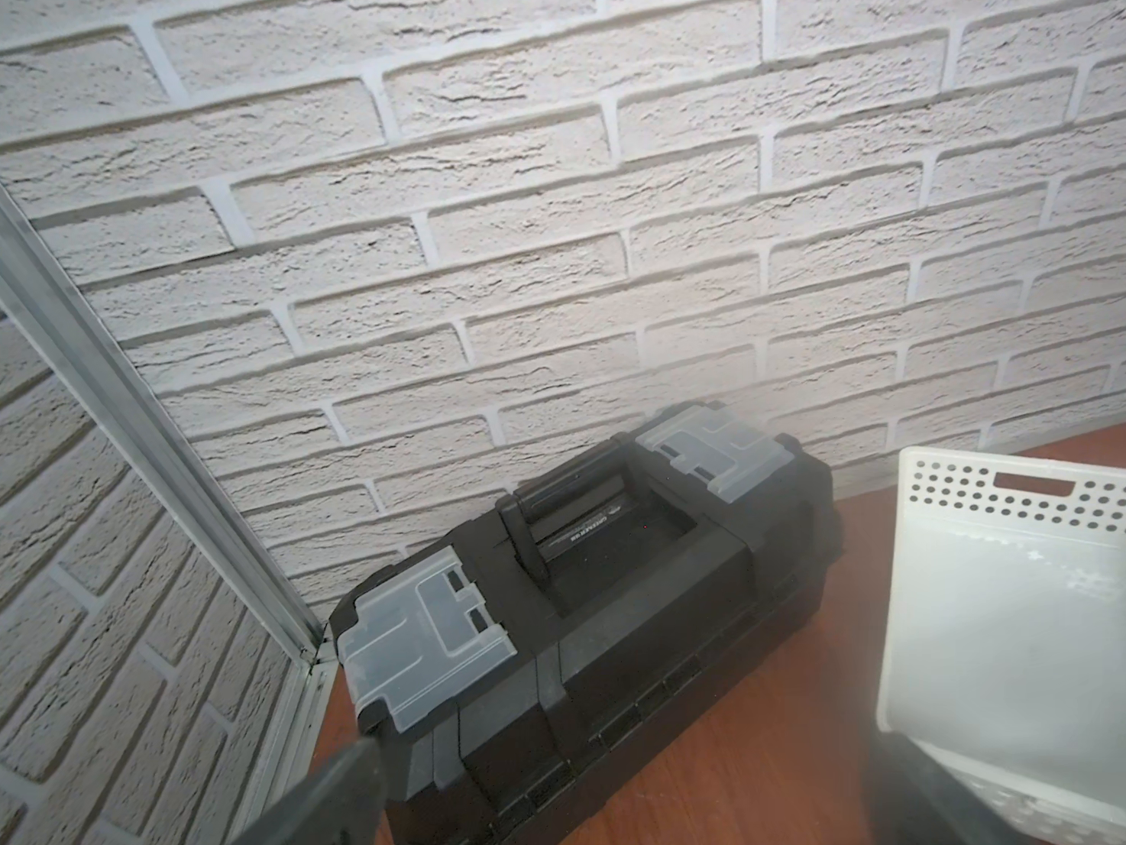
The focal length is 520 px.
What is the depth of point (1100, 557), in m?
0.525
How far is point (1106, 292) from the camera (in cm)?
60.6
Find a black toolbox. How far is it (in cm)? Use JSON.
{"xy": [538, 647], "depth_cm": 35.8}
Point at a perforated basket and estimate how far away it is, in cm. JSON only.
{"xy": [1083, 615], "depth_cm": 48.3}
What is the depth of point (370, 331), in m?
0.486
